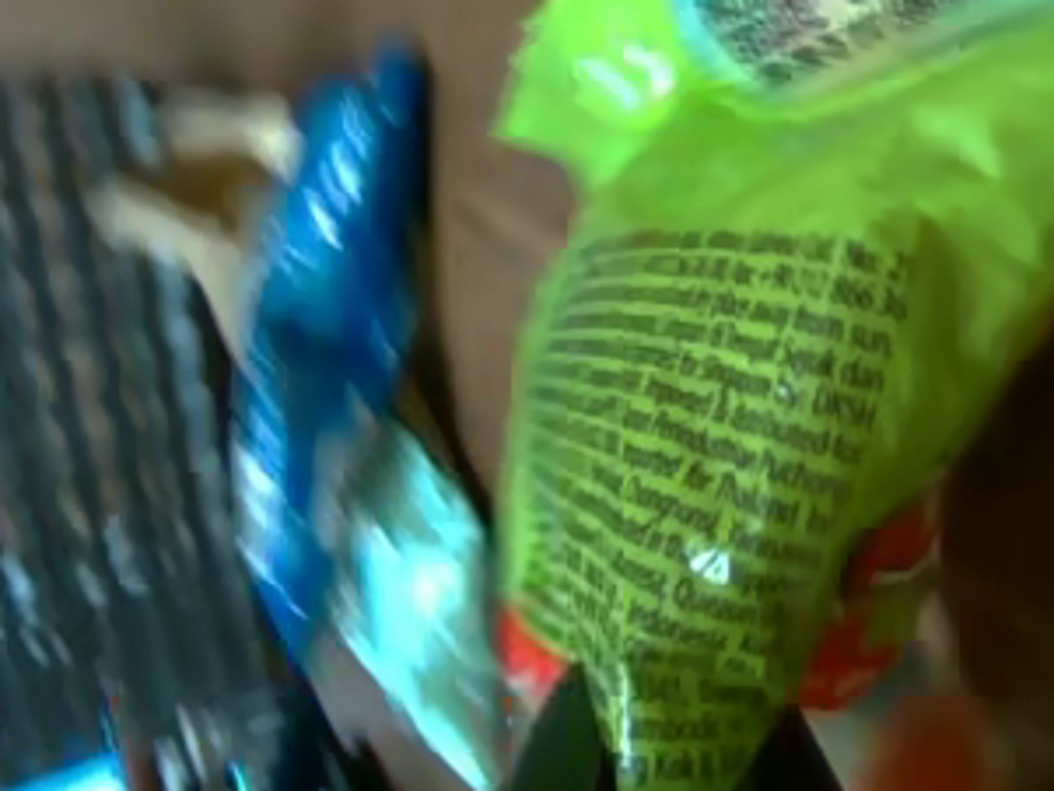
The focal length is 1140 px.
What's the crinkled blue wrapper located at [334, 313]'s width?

approx. 47mm

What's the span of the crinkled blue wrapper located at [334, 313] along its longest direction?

approx. 184mm

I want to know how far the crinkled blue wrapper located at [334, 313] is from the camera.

approx. 342mm

